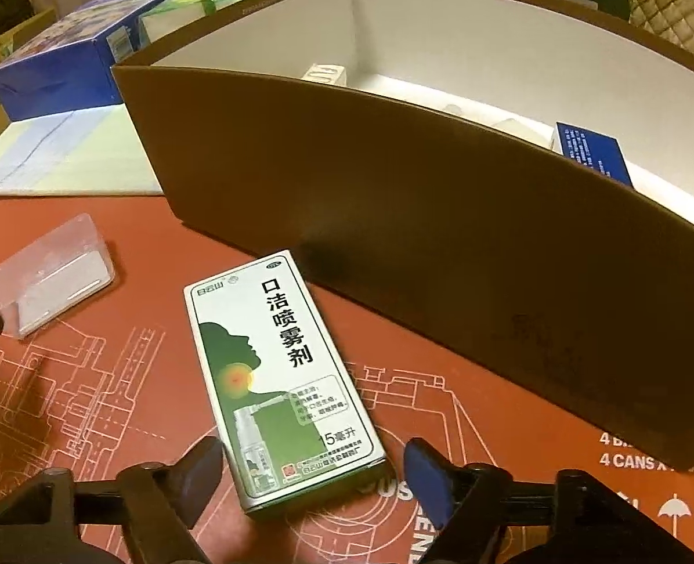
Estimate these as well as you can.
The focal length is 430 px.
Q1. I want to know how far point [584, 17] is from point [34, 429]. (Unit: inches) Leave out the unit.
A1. 17.6

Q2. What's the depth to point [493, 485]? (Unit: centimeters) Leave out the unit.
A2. 8.2

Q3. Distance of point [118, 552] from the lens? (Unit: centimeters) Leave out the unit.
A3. 13.1

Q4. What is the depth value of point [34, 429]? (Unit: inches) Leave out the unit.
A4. 7.2

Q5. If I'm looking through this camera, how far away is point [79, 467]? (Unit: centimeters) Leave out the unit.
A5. 17.1

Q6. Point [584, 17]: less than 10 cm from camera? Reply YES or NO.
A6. NO

